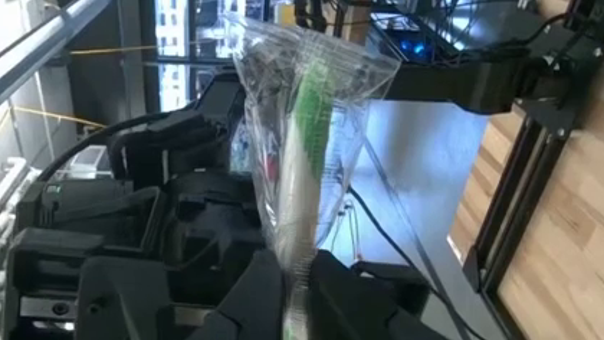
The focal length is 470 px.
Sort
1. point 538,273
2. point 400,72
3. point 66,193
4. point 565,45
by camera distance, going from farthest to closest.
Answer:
1. point 538,273
2. point 565,45
3. point 400,72
4. point 66,193

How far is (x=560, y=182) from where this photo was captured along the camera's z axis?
68.8cm

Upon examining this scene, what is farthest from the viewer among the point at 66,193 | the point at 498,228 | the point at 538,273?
the point at 498,228

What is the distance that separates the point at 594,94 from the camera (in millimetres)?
636

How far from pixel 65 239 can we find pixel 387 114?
4.007m

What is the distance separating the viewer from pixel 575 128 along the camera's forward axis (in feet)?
2.173

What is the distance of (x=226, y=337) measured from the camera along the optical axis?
64 mm

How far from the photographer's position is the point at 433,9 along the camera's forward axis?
115.65 inches

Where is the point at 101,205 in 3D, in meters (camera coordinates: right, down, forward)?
(-0.109, 0.019, 0.242)

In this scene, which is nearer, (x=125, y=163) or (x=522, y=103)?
(x=125, y=163)

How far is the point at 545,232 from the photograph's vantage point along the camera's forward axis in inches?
28.04

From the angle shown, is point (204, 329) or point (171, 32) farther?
point (171, 32)

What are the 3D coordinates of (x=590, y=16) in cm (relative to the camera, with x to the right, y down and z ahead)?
(35.3, -18.8, 61.9)

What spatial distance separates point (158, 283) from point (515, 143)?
2.361 feet

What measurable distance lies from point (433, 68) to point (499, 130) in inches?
12.31

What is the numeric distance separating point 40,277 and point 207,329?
139 mm

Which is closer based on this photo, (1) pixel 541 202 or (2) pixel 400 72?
(2) pixel 400 72

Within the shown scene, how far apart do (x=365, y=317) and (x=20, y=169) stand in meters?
4.117

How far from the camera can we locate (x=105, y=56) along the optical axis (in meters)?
4.507

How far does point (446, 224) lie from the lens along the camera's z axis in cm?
294.9

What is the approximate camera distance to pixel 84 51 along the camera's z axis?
4413mm

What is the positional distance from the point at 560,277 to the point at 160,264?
66.4 cm

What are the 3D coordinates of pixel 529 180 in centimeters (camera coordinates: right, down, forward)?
(33.7, 1.7, 73.1)
